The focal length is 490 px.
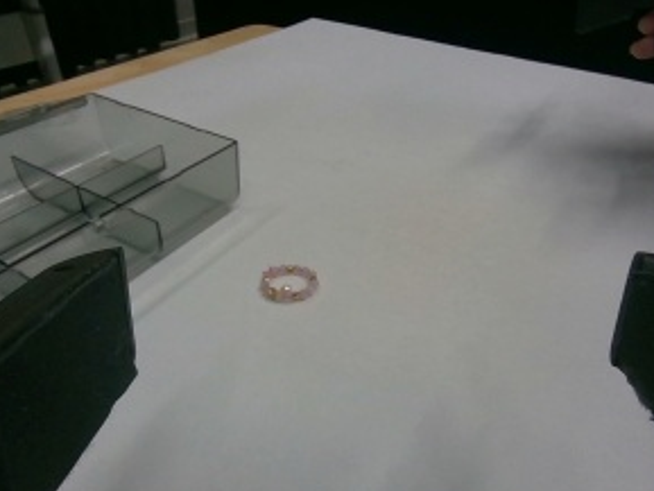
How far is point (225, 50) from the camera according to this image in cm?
53.6

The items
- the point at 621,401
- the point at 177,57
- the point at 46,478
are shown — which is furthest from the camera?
the point at 177,57

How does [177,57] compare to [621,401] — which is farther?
[177,57]

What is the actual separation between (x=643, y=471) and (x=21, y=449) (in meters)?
0.197

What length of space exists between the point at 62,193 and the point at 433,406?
22.3cm

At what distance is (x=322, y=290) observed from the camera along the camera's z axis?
0.793 ft

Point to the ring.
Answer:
(290,283)

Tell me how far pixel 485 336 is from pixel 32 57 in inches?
64.73

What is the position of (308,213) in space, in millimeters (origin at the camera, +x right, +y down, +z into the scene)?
(-11, -19, 294)

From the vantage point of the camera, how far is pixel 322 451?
175 millimetres

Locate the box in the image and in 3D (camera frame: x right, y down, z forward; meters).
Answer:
(50,204), at (-0.160, -0.024, 0.283)

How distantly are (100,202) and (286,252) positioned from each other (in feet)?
0.327

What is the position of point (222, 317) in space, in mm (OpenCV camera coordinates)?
(-48, 33, 225)

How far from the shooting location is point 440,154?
1.181 feet

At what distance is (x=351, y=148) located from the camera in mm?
364

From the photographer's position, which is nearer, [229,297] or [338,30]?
[229,297]

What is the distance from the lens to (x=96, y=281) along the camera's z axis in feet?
0.250

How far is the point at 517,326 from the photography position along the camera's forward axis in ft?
0.744

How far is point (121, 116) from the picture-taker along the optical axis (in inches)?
12.06
